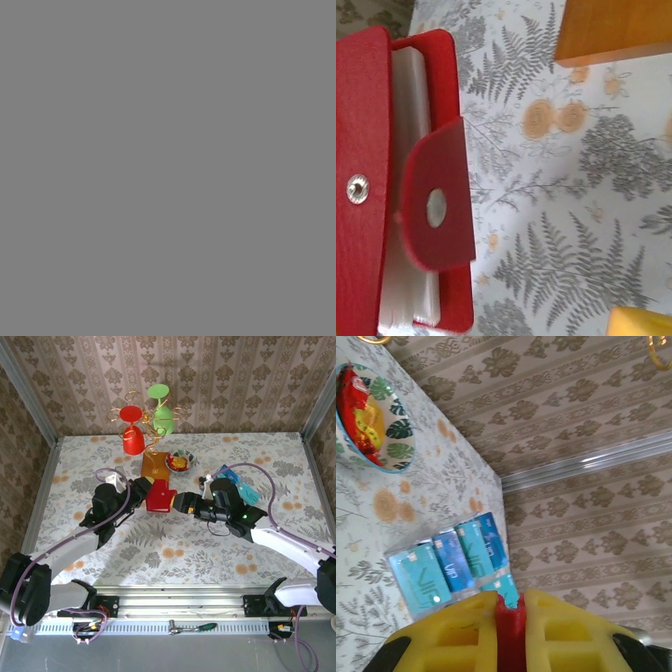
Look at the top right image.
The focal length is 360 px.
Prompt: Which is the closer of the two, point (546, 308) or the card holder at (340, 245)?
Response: the card holder at (340, 245)

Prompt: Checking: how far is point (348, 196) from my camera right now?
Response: 11.7 cm

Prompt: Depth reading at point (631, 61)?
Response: 29.7 cm

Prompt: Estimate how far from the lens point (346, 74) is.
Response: 12.1 cm

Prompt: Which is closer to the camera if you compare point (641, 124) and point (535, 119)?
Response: point (641, 124)

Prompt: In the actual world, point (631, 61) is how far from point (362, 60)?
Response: 23.6 cm

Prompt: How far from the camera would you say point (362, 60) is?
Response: 11.7 cm

